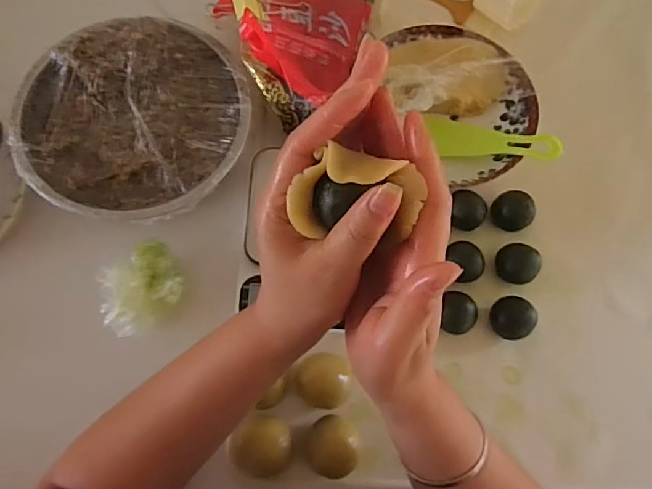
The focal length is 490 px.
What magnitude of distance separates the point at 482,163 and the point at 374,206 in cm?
31.6

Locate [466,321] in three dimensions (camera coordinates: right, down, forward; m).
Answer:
(0.126, 0.070, 0.443)

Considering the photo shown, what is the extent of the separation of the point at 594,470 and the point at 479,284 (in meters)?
0.18

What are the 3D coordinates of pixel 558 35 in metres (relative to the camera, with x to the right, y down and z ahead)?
(0.269, -0.242, 0.585)

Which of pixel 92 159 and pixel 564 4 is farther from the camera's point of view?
pixel 564 4

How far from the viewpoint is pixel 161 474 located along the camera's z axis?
1.088 feet

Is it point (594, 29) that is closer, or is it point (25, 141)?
point (25, 141)

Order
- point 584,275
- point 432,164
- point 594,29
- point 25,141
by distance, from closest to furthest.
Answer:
point 432,164
point 25,141
point 584,275
point 594,29

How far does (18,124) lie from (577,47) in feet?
1.97

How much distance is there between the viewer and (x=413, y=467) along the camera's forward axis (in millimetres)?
329

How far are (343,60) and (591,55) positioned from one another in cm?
29.8

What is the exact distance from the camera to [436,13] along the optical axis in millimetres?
584

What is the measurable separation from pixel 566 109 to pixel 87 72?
492 mm

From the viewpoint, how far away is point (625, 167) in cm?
52.7

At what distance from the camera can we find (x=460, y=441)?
1.007 ft

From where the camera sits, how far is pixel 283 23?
1.589 feet

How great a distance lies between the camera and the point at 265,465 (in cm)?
40.4

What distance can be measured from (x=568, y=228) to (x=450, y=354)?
0.599ft

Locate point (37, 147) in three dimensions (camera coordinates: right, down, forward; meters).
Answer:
(-0.267, -0.090, 0.450)

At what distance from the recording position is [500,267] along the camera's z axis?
0.47 m

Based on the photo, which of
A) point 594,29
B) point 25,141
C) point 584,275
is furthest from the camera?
point 594,29

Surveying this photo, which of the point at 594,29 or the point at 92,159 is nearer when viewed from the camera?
the point at 92,159

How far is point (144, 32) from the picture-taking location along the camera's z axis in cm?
46.2
